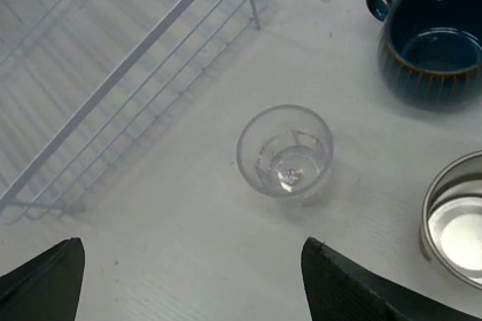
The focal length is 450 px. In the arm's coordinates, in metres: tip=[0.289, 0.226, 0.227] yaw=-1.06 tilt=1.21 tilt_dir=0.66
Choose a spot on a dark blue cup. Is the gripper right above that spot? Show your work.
Dark blue cup: at (451, 29)
Spot straight below the gripper: (298, 290)
Error right in the image ≈ 0.131 m
Error up in the image ≈ 0.187 m
Image right, in the arm's axes = (cos(yaw), sin(yaw)) = (cos(-1.06), sin(-1.06)) = (0.489, -0.872)
Image up, in the arm's axes = (-sin(yaw), cos(yaw)) = (0.872, 0.489)
Move = error right · image right + error up · image up = 0.131 · (0.489, -0.872) + 0.187 · (0.872, 0.489) = (0.227, -0.023) m
Target = tip + move = (0.289, 0.226) + (0.227, -0.023) = (0.516, 0.203) m
Distance to move = √(0.227² + (-0.023)²) = 0.228 m
Lined up (within 0.02 m)? 0.228 ≥ 0.02, so no
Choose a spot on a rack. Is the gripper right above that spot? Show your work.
Rack: at (55, 29)
Spot straight below the gripper: (298, 290)
Error right in the image ≈ -0.242 m
Error up in the image ≈ 0.289 m
Image right, in the arm's axes = (cos(yaw), sin(yaw)) = (cos(-1.06), sin(-1.06)) = (0.489, -0.872)
Image up, in the arm's axes = (-sin(yaw), cos(yaw)) = (0.872, 0.489)
Move = error right · image right + error up · image up = -0.242 · (0.489, -0.872) + 0.289 · (0.872, 0.489) = (0.134, 0.352) m
Target = tip + move = (0.289, 0.226) + (0.134, 0.352) = (0.423, 0.578) m
Distance to move = √(0.134² + 0.352²) = 0.377 m
Lined up (within 0.02 m)? 0.377 ≥ 0.02, so no
